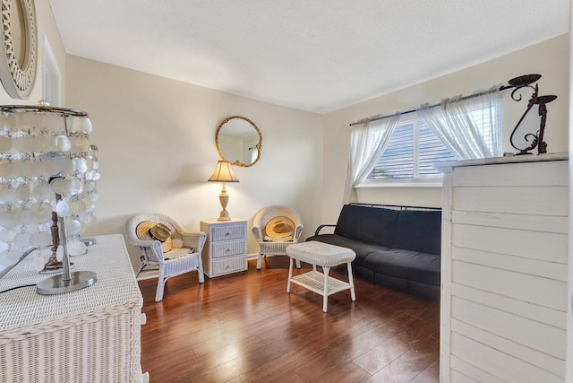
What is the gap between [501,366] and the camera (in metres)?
1.01

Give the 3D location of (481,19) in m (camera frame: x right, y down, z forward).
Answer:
(1.52, -1.34, 2.03)

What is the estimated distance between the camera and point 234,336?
6.14ft

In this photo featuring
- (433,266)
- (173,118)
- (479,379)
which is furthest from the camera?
(173,118)

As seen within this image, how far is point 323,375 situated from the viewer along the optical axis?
150 centimetres

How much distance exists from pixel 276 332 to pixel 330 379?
0.57 metres

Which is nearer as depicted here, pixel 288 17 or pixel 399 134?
pixel 288 17

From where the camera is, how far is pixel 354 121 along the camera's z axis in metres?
3.98

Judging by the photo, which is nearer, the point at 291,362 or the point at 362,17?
the point at 291,362

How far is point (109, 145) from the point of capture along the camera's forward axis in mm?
2793

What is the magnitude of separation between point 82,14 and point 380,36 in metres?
2.41

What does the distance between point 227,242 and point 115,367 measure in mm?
2467

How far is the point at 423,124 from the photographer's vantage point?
323 centimetres

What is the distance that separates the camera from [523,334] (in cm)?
95

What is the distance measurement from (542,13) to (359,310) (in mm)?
2725

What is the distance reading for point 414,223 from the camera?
3.00m

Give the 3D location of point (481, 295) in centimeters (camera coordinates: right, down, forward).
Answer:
(79, 42, 106)

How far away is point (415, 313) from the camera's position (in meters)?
2.23

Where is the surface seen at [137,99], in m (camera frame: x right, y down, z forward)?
(-1.69, -1.05, 2.94)

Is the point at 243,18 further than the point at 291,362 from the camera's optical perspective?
Yes

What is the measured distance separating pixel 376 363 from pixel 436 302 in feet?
3.84

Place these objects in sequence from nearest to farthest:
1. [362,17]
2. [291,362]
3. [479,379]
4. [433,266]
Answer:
[479,379] < [291,362] < [362,17] < [433,266]

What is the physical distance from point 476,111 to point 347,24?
5.52 ft
